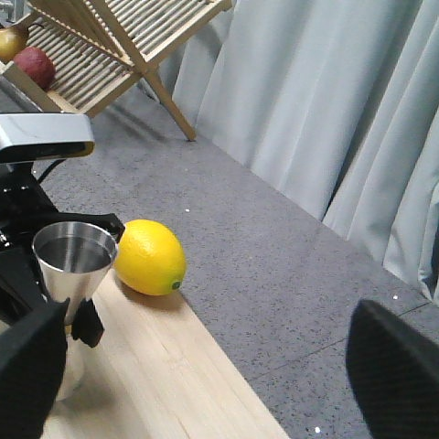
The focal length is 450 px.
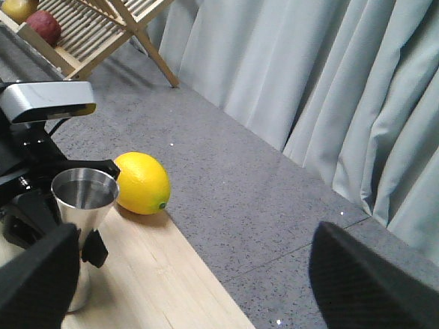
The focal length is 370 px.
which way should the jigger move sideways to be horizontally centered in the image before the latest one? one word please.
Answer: right
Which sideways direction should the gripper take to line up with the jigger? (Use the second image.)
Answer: left
